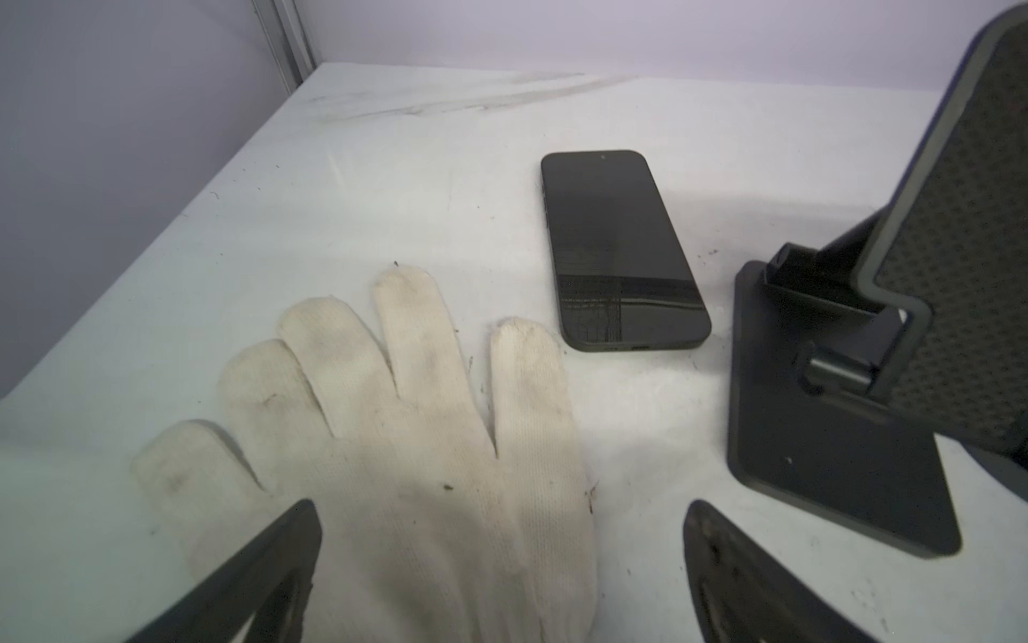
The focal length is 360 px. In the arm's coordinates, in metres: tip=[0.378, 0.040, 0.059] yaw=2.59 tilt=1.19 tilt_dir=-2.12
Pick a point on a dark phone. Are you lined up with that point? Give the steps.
Dark phone: pixel (622, 250)
Where the gripper would land, going straight down: (508, 545)
Error right in the picture ~ 0.066 m
Error up in the picture ~ 0.138 m
Picture right, in the arm's axes = (cos(yaw), sin(yaw)) = (cos(2.59), sin(2.59)) = (-0.852, 0.524)
Picture up, in the arm's axes = (-sin(yaw), cos(yaw)) = (-0.524, -0.852)
Move = error right * picture right + error up * picture up = 0.066 * (-0.852, 0.524) + 0.138 * (-0.524, -0.852) = (-0.129, -0.083) m
New position = tip + move = (0.378, 0.040) + (-0.129, -0.083) = (0.249, -0.043) m
Distance to move = sqrt((-0.129)**2 + (-0.083)**2) = 0.153 m
Lined up (within 0.02 m)? 0.153 >= 0.02, so no
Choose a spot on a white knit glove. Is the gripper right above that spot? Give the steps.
White knit glove: pixel (422, 456)
Where the gripper would land, going straight down: (508, 545)
Error right in the picture ~ -0.032 m
Error up in the picture ~ 0.027 m
Picture right, in the arm's axes = (cos(yaw), sin(yaw)) = (cos(2.59), sin(2.59)) = (-0.852, 0.524)
Picture up, in the arm's axes = (-sin(yaw), cos(yaw)) = (-0.524, -0.852)
Move = error right * picture right + error up * picture up = -0.032 * (-0.852, 0.524) + 0.027 * (-0.524, -0.852) = (0.013, -0.040) m
New position = tip + move = (0.378, 0.040) + (0.013, -0.040) = (0.391, 0.000) m
Distance to move = sqrt(0.013**2 + (-0.040)**2) = 0.042 m
Lined up (within 0.02 m)? 0.042 >= 0.02, so no
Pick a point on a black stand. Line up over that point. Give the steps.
Black stand: pixel (834, 479)
Where the gripper would land, going straight down: (508, 545)
Error right in the picture ~ 0.119 m
Error up in the picture ~ 0.020 m
Picture right, in the arm's axes = (cos(yaw), sin(yaw)) = (cos(2.59), sin(2.59)) = (-0.852, 0.524)
Picture up, in the arm's axes = (-sin(yaw), cos(yaw)) = (-0.524, -0.852)
Move = error right * picture right + error up * picture up = 0.119 * (-0.852, 0.524) + 0.020 * (-0.524, -0.852) = (-0.112, 0.045) m
New position = tip + move = (0.378, 0.040) + (-0.112, 0.045) = (0.266, 0.085) m
Distance to move = sqrt((-0.112)**2 + 0.045**2) = 0.121 m
Lined up before the move (within 0.02 m)? 0.121 >= 0.02, so no
